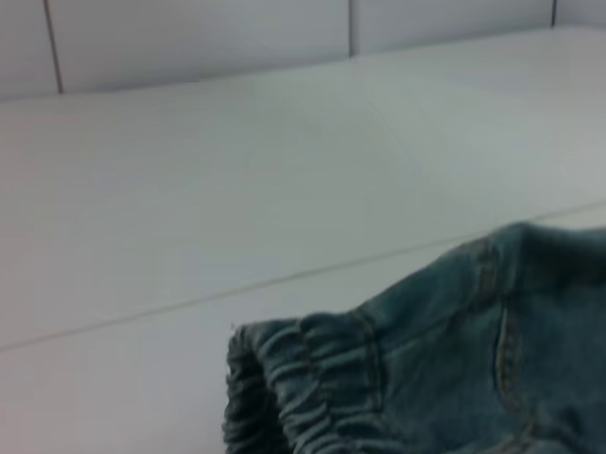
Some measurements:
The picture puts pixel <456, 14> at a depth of 45.5 inches.
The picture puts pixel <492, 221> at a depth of 20.5 inches.
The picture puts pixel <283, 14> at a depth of 40.4 inches.
